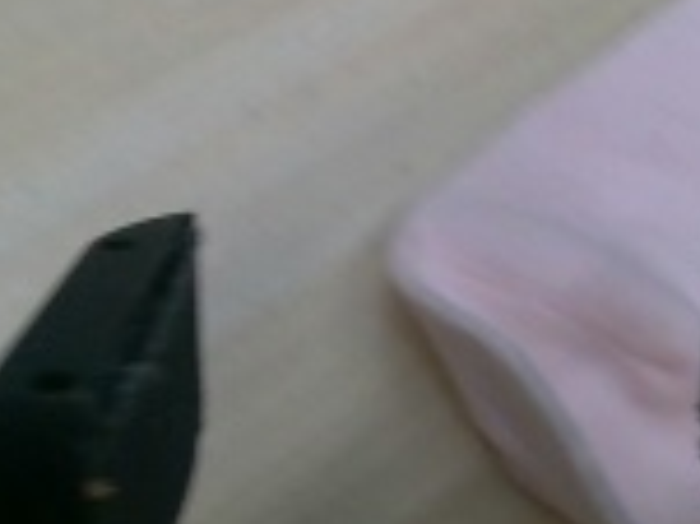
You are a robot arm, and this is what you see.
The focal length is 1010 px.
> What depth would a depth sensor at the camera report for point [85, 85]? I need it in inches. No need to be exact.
Approx. 6 inches.
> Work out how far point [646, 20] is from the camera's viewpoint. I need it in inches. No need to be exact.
Approx. 7 inches.
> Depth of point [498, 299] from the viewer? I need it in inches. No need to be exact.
Approx. 6 inches.
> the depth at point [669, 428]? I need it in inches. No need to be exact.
Approx. 5 inches.
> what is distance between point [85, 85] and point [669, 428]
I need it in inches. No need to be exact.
Approx. 4 inches.
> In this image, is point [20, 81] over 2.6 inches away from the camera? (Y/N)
Y.
